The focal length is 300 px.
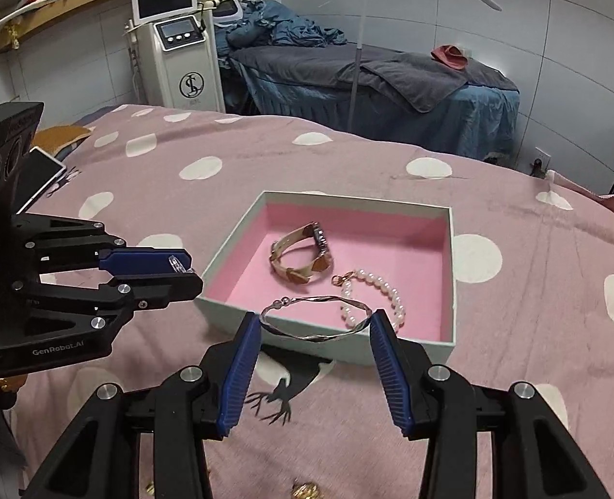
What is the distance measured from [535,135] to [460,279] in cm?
120.8

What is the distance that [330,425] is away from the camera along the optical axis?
179 mm

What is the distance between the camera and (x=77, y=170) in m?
0.49

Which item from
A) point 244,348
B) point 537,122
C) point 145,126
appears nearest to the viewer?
point 244,348

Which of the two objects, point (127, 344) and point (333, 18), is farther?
point (333, 18)

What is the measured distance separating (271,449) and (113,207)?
39.9 centimetres

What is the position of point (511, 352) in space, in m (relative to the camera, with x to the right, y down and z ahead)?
(0.163, 0.085, 0.188)

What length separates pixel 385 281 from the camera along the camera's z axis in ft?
0.85

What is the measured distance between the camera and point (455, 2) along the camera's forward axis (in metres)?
0.91

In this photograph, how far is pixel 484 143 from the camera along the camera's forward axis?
2.603 ft

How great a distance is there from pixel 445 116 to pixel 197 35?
1.20m

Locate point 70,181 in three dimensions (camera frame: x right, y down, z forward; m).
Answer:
(-0.490, -0.134, 0.460)

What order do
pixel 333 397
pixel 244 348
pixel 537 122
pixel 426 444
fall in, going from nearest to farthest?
pixel 244 348, pixel 426 444, pixel 333 397, pixel 537 122

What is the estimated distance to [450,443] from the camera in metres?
0.05

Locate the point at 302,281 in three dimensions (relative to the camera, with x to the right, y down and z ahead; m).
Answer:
(-0.004, 0.029, 0.269)

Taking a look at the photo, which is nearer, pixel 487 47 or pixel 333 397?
pixel 333 397

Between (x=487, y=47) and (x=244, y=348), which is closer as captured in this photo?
(x=244, y=348)

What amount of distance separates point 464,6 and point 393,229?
4.615ft

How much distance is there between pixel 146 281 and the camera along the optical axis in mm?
142

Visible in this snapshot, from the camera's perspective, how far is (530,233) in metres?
0.27

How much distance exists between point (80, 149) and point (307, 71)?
88.7cm

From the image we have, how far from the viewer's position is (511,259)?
255 millimetres

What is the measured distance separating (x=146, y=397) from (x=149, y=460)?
15.8 centimetres
